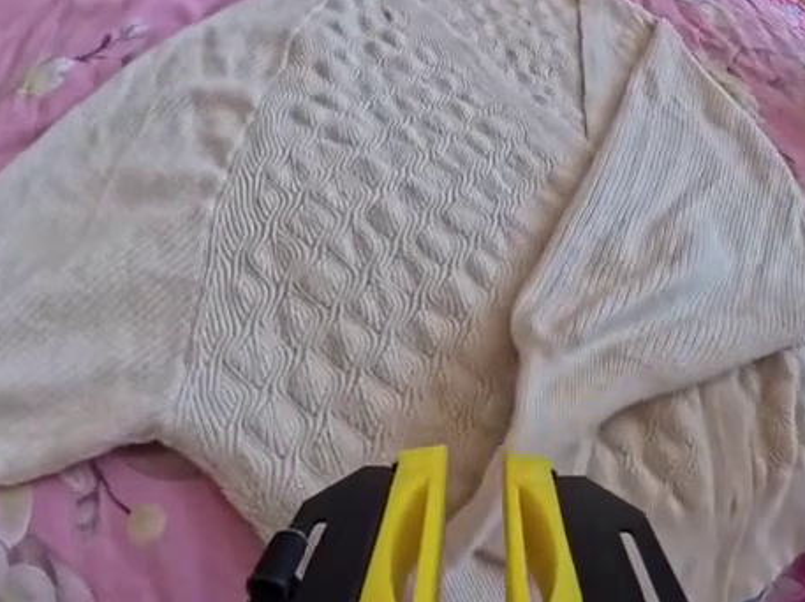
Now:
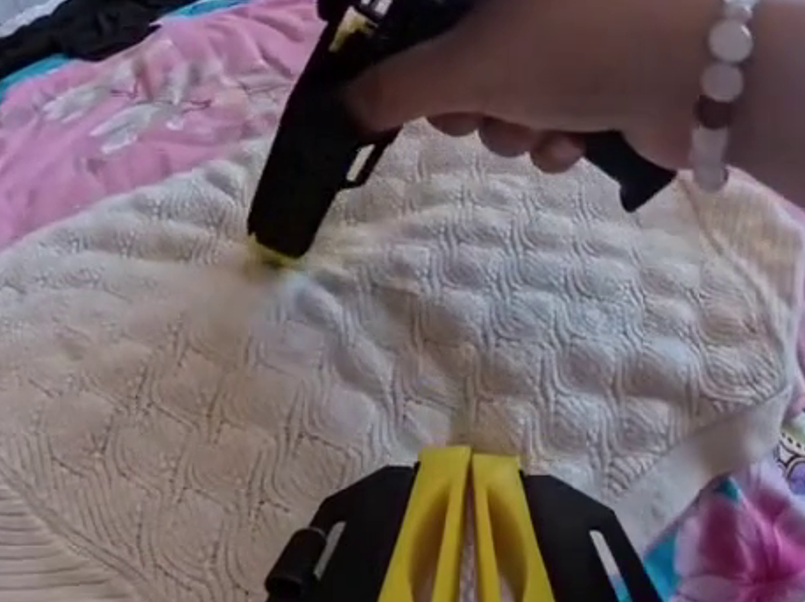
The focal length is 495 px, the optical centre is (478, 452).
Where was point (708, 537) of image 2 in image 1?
[802, 557]
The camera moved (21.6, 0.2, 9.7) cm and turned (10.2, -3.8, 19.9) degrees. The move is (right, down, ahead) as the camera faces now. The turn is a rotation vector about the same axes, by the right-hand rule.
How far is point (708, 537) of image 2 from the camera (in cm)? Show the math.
Match in image 1: (802, 557)
Lens distortion: too large to triangulate
Estimated depth ~ 25.5 cm
